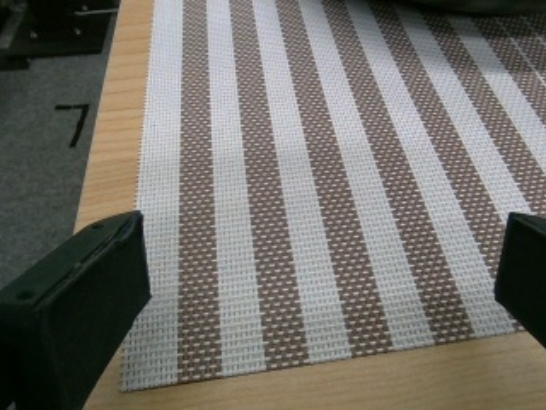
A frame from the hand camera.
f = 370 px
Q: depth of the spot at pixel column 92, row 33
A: 126.7 cm
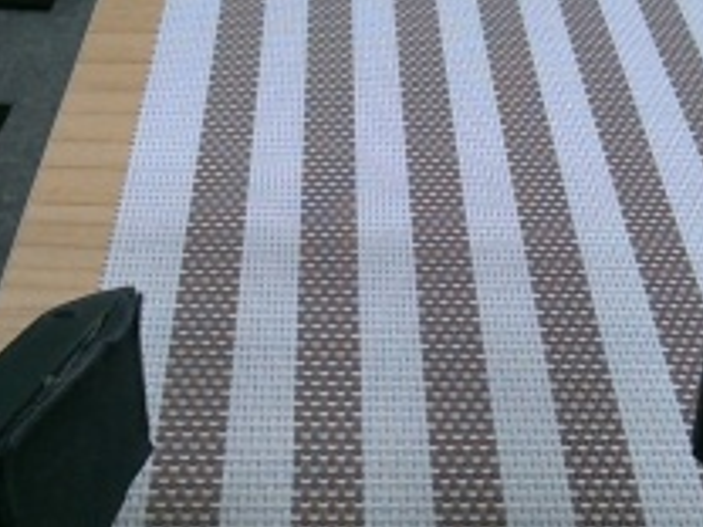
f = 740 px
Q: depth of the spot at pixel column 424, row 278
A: 14.3 cm
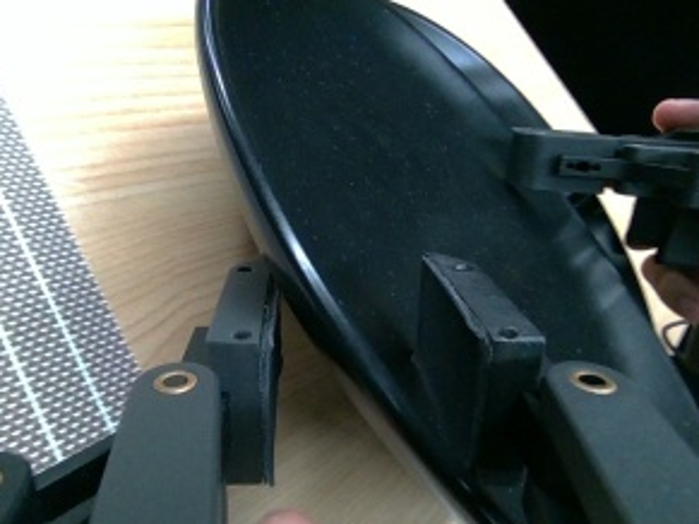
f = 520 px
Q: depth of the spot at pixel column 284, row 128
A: 13.6 cm
